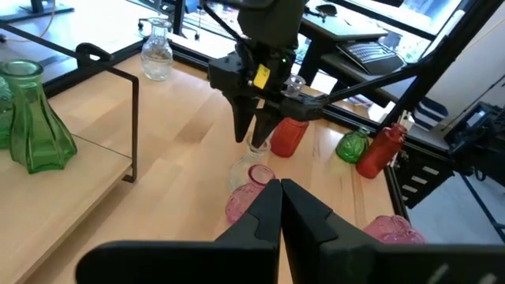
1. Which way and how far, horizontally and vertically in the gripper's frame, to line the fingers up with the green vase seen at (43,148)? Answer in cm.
Left: 26.5 cm, down: 5.3 cm
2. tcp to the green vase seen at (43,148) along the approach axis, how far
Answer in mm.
Approximately 186 mm
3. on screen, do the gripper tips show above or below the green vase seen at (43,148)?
Below
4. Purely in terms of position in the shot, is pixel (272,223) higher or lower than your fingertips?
Lower
